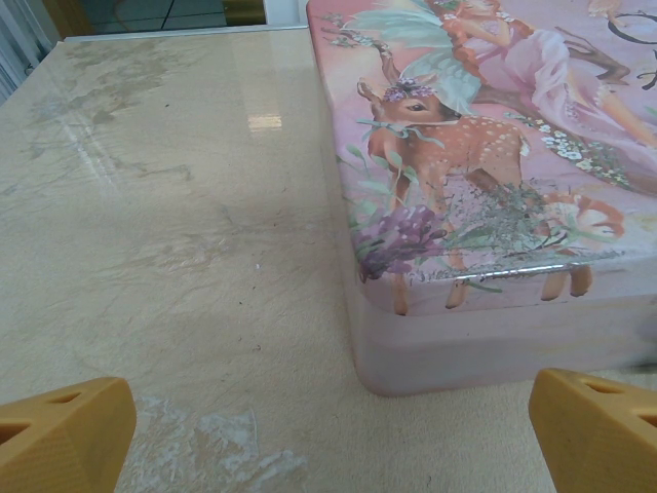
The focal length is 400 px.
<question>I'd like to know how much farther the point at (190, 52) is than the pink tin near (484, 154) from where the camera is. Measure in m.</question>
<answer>0.237 m, approximately.</answer>
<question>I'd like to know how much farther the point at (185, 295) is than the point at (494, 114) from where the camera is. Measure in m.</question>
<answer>0.064 m, approximately.</answer>
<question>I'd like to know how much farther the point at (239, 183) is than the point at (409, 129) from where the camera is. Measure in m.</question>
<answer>0.116 m, approximately.</answer>
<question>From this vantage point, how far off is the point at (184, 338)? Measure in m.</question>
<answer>It's about 0.178 m away.</answer>
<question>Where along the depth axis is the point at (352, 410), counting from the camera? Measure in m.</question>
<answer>The point at (352, 410) sits about 0.155 m away.</answer>
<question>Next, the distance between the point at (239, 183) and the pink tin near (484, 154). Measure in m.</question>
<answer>0.158 m</answer>
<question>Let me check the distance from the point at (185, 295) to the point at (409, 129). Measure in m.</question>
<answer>0.130 m</answer>
